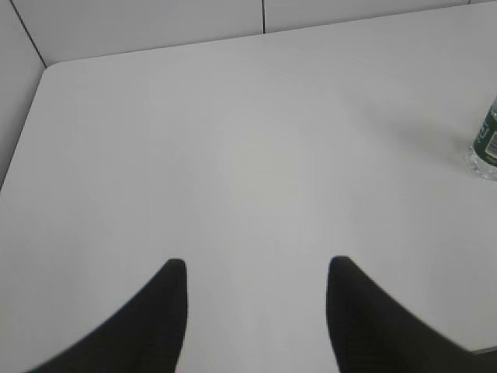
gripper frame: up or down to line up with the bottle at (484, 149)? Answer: Down
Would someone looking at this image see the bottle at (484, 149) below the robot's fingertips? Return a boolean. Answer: False
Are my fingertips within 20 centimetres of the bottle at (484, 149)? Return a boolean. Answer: False
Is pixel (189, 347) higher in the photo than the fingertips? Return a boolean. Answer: False
